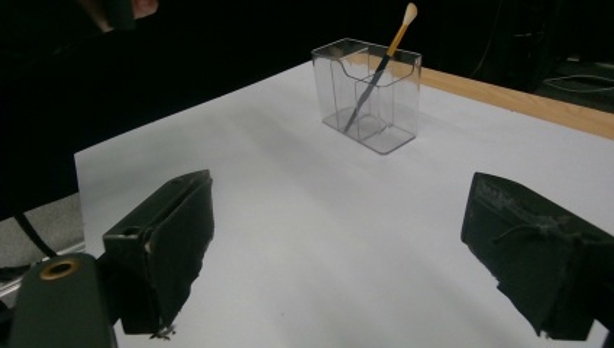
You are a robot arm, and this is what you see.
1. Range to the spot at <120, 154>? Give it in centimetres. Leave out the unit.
47.5
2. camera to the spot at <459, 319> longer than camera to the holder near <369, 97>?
no
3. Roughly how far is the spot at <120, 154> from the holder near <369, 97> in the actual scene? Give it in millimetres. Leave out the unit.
380
